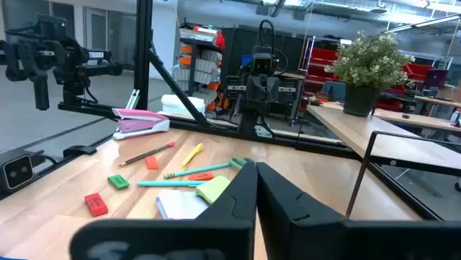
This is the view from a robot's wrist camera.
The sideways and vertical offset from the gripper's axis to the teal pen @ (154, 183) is 6.0 in left and 7.3 in down.
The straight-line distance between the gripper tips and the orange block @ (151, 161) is 17.5 in.
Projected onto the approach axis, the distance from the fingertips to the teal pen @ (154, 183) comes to 10.7 in.
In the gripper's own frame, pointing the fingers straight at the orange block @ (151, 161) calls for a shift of 7.3 in left and 7.3 in down.
